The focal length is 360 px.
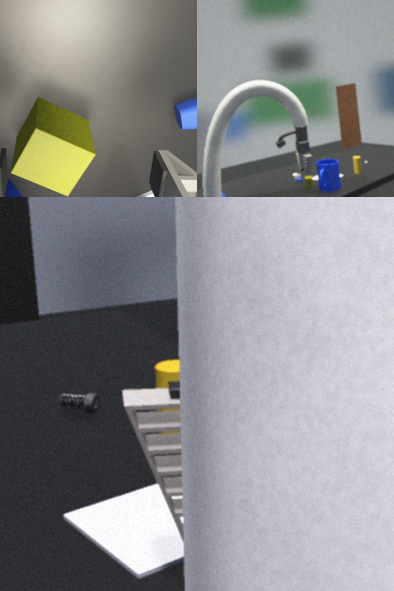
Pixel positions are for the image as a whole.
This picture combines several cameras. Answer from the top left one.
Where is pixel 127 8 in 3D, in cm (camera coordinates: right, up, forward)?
(1.4, 4.4, 18.0)

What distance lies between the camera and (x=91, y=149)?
0.562 feet

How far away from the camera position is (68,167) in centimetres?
17.0

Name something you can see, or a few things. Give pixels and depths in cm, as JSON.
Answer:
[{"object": "block", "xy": [53, 147], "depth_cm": 16.5}]

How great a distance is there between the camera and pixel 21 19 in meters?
0.175

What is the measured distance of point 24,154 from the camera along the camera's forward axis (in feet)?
0.539

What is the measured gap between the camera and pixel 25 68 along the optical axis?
0.185m

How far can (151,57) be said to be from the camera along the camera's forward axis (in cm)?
19.2

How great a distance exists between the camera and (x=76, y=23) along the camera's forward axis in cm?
17.9

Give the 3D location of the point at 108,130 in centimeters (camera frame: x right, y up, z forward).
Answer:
(0.5, -1.8, 20.6)

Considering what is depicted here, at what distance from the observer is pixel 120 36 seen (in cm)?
18.5
